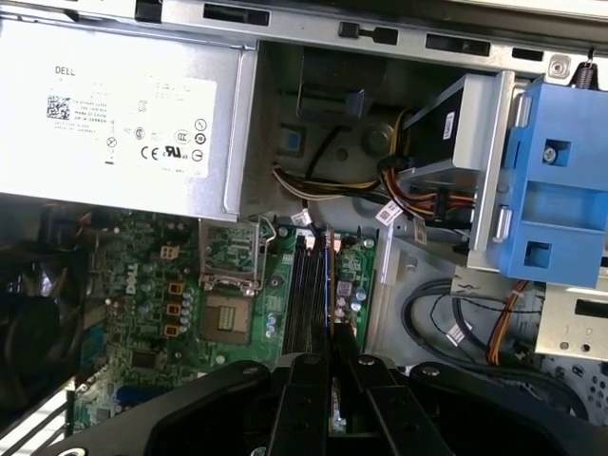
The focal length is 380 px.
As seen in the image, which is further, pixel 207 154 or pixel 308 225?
pixel 308 225

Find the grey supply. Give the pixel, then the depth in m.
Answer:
[124,115], 0.166 m

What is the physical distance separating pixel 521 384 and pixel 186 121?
33.5cm

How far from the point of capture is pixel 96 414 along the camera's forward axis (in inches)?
12.90

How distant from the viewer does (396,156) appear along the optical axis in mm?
250

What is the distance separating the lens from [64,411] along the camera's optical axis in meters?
0.320

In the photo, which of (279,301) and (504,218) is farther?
(279,301)

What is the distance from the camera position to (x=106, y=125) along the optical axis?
0.166 m

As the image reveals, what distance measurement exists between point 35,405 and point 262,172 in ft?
0.657

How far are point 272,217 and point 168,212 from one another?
15.6cm

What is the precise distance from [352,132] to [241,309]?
6.90 inches

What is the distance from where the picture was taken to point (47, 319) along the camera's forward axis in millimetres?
231

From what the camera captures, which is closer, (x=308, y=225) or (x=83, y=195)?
(x=83, y=195)

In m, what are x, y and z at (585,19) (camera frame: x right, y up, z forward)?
(0.111, 0.084, 0.147)

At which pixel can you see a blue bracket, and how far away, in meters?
(556, 189), 0.161 meters

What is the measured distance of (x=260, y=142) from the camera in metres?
0.209

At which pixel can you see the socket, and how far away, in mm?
[229, 319], 318 mm

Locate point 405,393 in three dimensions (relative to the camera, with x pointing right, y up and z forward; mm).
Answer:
(25, -41, 95)

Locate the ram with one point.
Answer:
[329,286]

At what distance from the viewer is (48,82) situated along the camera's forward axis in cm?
16.5

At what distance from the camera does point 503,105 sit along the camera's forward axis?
0.516 feet
